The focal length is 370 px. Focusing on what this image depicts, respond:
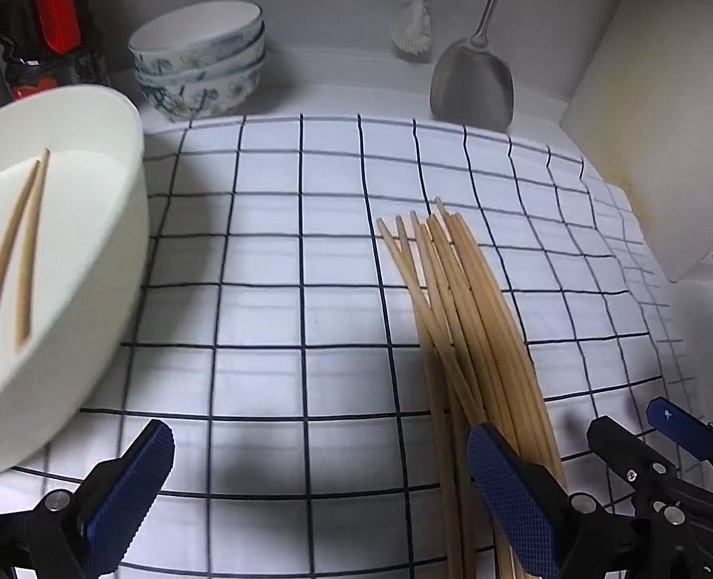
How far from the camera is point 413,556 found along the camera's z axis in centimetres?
14.2

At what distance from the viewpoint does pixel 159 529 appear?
0.414ft

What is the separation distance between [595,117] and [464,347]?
39.8 centimetres

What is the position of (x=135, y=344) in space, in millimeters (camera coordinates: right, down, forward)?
(-120, 28, 175)

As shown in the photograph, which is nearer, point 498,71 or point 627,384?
point 627,384

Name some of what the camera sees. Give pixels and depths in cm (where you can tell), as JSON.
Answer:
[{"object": "metal spatula", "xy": [473, 73], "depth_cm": 29.7}, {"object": "white checked cloth", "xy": [291, 278], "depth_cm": 21.7}, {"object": "dark sauce bottle", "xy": [42, 17]}, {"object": "dish brush", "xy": [415, 17], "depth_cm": 30.8}, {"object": "white cutting board", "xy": [686, 115]}]

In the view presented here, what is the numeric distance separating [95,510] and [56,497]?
0.01 meters

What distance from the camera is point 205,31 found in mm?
254

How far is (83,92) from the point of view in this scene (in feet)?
0.61

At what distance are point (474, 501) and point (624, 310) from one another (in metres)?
0.21

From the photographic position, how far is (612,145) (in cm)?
35.7

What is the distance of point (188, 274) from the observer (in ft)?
0.68

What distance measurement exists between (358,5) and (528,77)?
23.5 cm

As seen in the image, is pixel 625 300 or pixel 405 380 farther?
pixel 625 300

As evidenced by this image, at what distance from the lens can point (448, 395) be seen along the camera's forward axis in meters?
0.19

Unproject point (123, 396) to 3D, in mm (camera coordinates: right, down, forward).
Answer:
(-119, 54, 158)

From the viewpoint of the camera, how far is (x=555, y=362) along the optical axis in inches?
8.53

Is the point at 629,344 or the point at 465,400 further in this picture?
the point at 629,344
